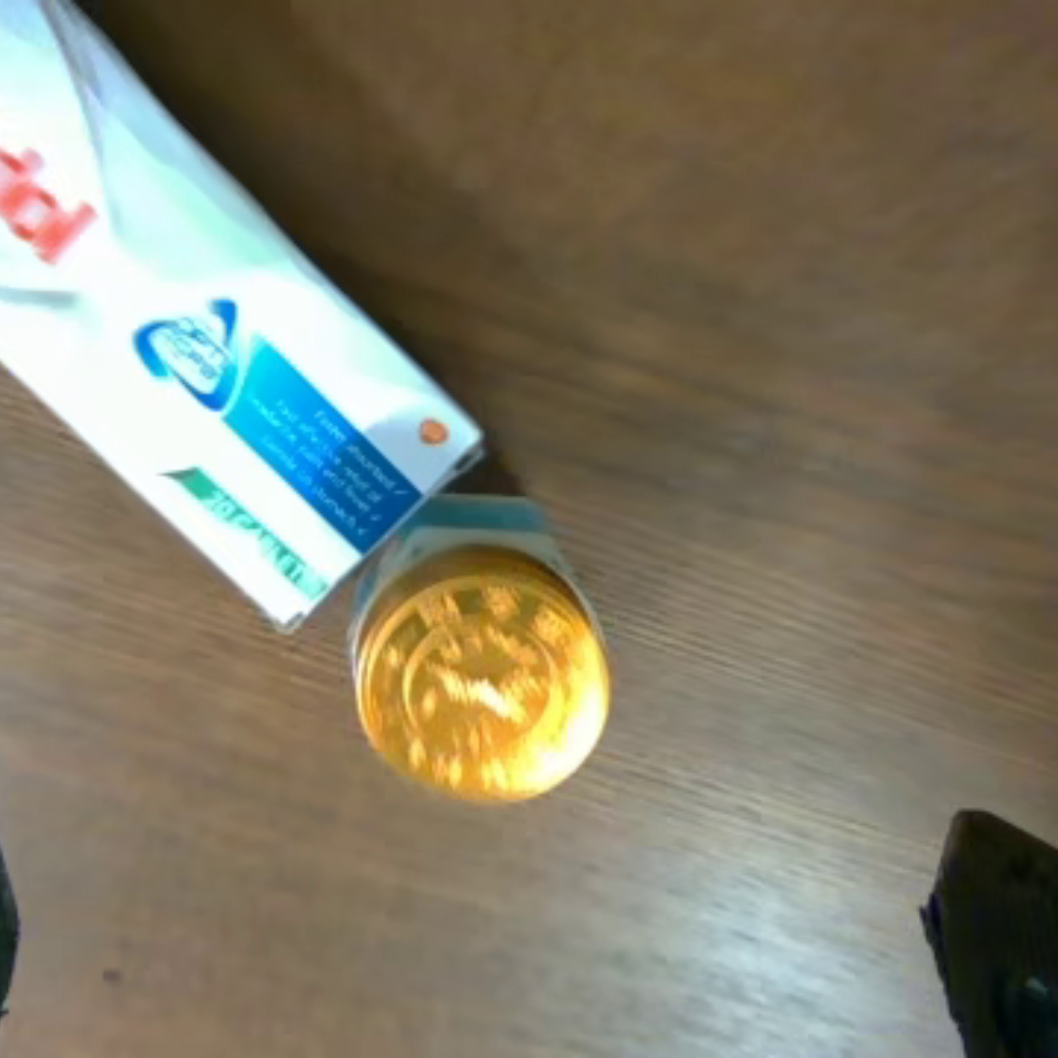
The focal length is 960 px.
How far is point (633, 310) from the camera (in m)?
0.184
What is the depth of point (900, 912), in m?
0.223
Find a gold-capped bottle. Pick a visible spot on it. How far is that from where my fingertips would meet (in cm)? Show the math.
Where the fingertips would meet: at (474, 869), depth ≈ 9.5 cm
Gold-capped bottle: at (474, 642), depth ≈ 14.2 cm
Ahead = object depth - fingertip depth = 14.2 - 9.5 = 4.7 cm
Right of the fingertips ≈ 0.0 cm
Down from the fingertips ≈ -1.7 cm
Total distance = √(ahead² + right² + down²) = √(4.7² + 0.0² + (-1.7)²) = 5.0 cm
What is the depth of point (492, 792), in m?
0.150
